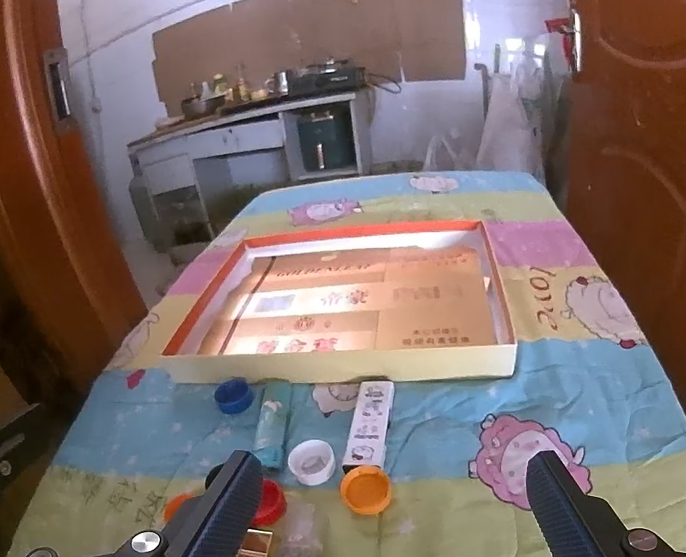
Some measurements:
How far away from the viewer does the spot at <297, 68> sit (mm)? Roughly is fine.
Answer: 2075 mm.
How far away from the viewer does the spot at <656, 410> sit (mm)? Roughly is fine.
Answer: 228 mm.
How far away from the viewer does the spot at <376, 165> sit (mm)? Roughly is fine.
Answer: 2170 mm.
